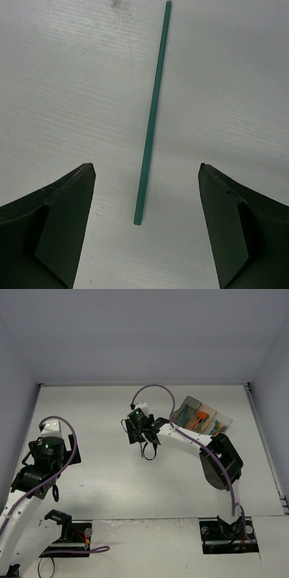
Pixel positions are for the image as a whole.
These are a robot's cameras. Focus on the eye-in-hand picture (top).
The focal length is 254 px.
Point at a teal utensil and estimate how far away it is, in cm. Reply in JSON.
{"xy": [153, 104], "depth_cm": 20.7}
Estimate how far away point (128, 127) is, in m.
0.211
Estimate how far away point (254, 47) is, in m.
0.200
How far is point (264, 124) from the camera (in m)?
0.208
